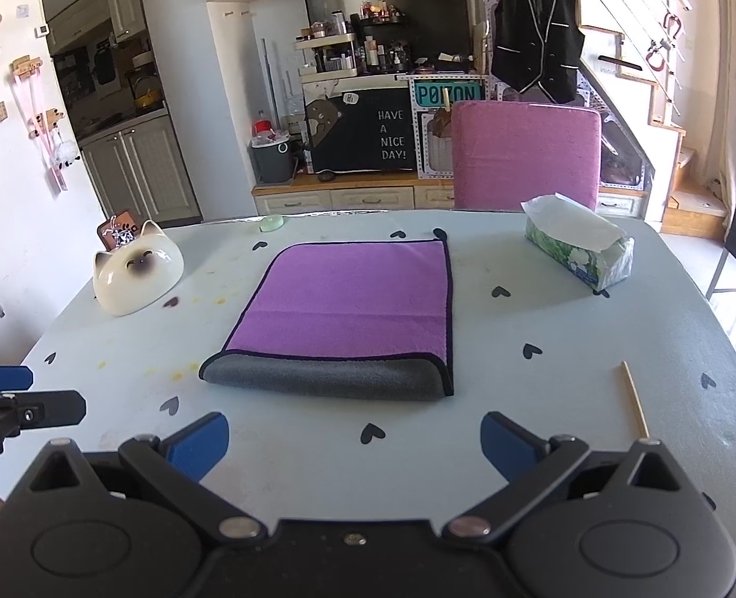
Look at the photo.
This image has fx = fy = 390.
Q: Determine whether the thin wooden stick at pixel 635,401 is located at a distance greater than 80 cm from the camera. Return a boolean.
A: False
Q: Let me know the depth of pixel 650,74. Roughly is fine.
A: Approx. 139 cm.
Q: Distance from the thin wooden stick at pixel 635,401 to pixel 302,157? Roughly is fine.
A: Approx. 233 cm.
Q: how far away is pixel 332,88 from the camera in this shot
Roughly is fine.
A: Approx. 190 cm.
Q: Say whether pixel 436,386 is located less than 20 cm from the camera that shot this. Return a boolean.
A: False
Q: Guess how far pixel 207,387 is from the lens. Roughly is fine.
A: Approx. 45 cm.
